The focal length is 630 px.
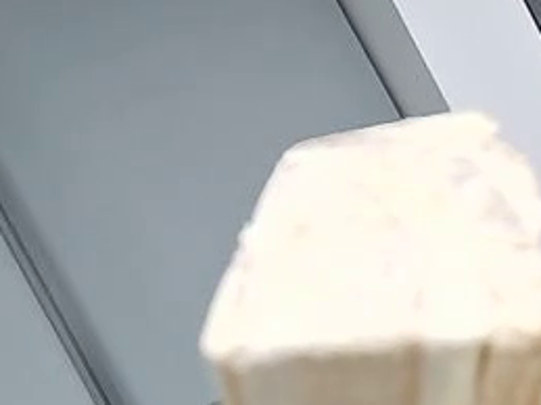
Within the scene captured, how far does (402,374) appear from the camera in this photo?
0.05 metres

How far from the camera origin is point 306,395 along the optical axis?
2.08 inches

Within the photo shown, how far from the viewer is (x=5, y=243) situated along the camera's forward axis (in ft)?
5.04

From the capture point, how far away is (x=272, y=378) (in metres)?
0.05

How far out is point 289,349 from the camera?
5.2 centimetres

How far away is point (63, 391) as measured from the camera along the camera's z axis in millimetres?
1439

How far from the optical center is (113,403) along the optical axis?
1.46 m

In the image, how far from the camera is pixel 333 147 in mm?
79
